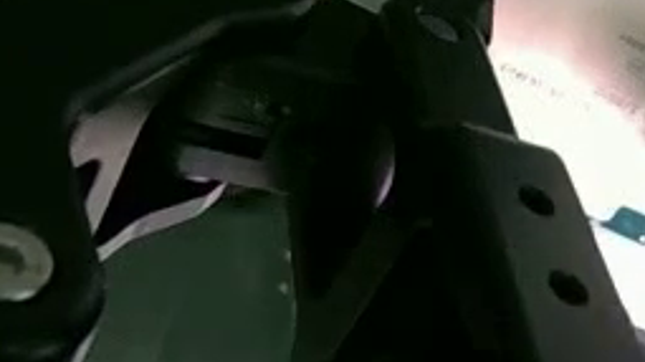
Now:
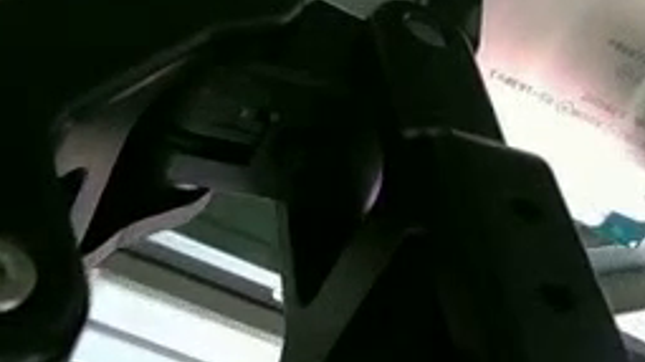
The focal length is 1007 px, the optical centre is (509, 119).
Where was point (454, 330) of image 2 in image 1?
on the gripper
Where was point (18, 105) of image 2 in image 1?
on the gripper
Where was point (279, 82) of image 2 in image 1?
on the gripper
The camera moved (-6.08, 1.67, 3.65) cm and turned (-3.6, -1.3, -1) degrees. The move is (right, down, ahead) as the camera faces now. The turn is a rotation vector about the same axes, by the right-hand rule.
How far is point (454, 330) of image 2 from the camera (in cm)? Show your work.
Match in image 1: it moves with the camera, so can't triangulate
Depth by eye: about 8.2 cm
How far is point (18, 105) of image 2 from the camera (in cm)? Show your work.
Match in image 1: it moves with the camera, so can't triangulate
Depth by eye: about 8.1 cm
